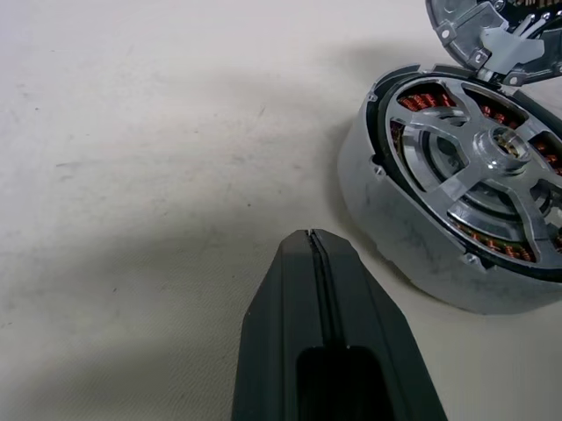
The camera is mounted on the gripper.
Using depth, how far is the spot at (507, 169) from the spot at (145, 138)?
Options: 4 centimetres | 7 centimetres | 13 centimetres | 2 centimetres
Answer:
13 centimetres
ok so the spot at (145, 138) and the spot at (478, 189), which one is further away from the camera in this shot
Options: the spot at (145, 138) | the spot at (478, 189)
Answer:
the spot at (145, 138)
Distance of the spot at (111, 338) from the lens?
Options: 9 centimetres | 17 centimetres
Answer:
9 centimetres
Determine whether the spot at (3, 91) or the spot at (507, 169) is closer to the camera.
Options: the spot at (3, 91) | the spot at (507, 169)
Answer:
the spot at (507, 169)
